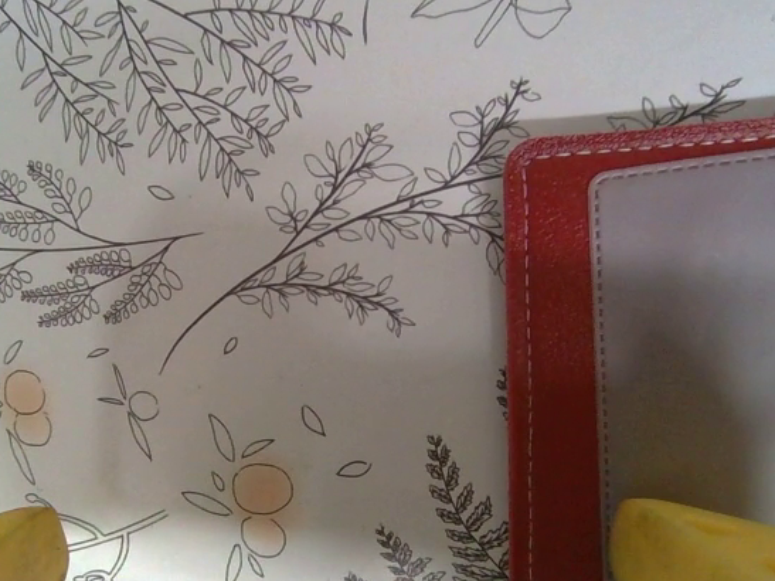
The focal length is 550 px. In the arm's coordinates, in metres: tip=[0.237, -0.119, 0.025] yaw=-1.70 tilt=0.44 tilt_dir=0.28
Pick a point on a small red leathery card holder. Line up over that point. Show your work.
Small red leathery card holder: at (641, 233)
Going straight down, the gripper lands at: (350, 498)
Gap right in the image ≈ 0.049 m
Gap up in the image ≈ 0.049 m
Image right, in the arm's axes = (cos(yaw), sin(yaw)) = (cos(-1.70), sin(-1.70)) = (-0.129, -0.992)
Image up, in the arm's axes = (-sin(yaw), cos(yaw)) = (0.992, -0.129)
Move = gap right × image right + gap up × image up = 0.049 × (-0.129, -0.992) + 0.049 × (0.992, -0.129) = (0.042, -0.055) m
New position = tip + move = (0.237, -0.119) + (0.042, -0.055) = (0.279, -0.174) m
Length of the move = √(0.042² + (-0.055)²) = 0.069 m
Lined up to begin with (within 0.02 m)? 0.069 ≥ 0.02, so no
